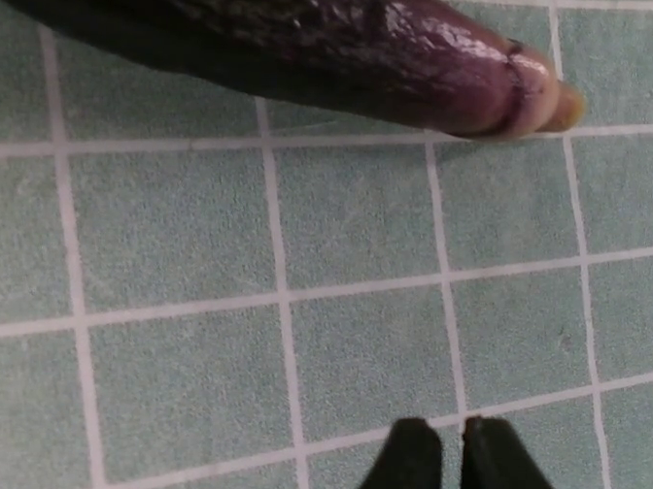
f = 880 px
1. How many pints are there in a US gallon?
There are 8 pints in a US gallon.
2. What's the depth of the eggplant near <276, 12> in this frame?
I'd say 7.7 inches.
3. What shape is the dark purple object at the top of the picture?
Long and rounded, narrowing at one end
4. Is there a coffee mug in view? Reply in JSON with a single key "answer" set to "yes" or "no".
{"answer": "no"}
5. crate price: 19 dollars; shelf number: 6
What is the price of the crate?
19 dollars
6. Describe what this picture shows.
A shiny, dark purple object that looks like an eggplant lies on a grey-green surface with pale grid lines, with dark gripper tips at the bottom edge.
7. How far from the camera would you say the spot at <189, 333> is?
The camera is 8.6 inches from the spot at <189, 333>.
